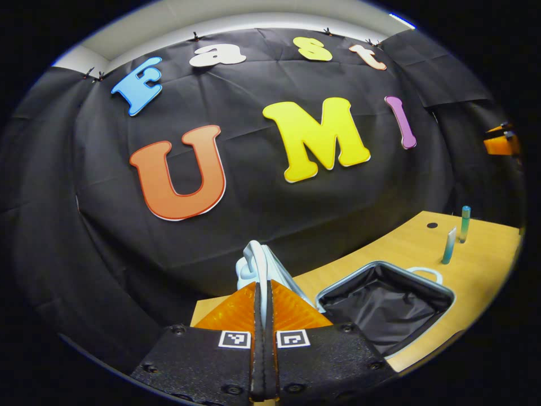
In this picture, how far from the camera is the point at <360, 181>? -> 56.0 cm.
What's the distance from my viewpoint to the point at <245, 202>? -> 51.0 cm.
How far is the point at <262, 166> from me, looking through this camera? -> 51.1 cm.
Find the depth of the point at <190, 292>. -> 50.2 cm.
What's the depth of the point at <123, 271> in this frame? -> 42.0 cm.
Tell me the distance from the viewpoint to the point at <215, 238>. -> 49.8 cm.
Estimate depth: the point at <220, 190>. -> 49.6 cm.
